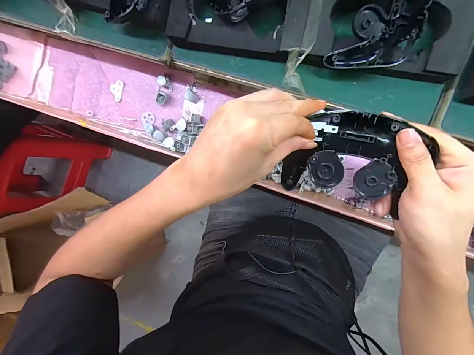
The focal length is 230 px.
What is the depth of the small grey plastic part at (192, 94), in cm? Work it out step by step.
Edge pixels: (185, 92), (199, 99)
True size ~ 3.3 cm
Size in the image = sqrt((199 - 185)**2 + (99 - 92)**2) = 16 px
Depth = focal length * true size / size in the image = 230 * 3.3 / 16 = 47.4 cm
